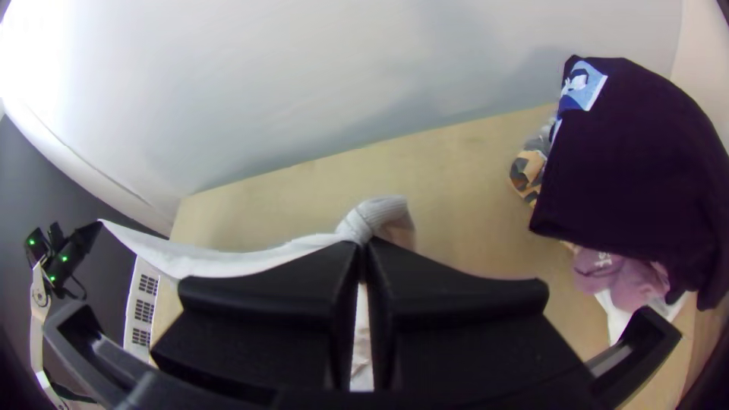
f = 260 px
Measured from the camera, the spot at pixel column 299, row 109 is 44.8 cm away.
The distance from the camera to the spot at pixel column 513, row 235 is 26.8 cm.
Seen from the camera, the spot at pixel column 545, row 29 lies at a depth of 27.6 cm.
